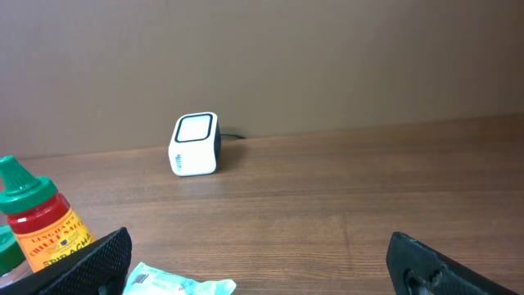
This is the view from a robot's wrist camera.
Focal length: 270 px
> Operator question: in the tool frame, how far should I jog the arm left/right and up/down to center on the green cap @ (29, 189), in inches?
left by 7.8 / down by 2.2
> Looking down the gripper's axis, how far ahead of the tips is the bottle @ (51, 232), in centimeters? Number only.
10.9
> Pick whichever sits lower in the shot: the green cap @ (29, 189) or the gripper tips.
the gripper tips
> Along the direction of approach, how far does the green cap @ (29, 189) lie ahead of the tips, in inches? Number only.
4.6
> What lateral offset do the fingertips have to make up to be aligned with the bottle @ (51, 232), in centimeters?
left by 18.7
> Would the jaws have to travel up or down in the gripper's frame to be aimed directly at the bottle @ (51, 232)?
down
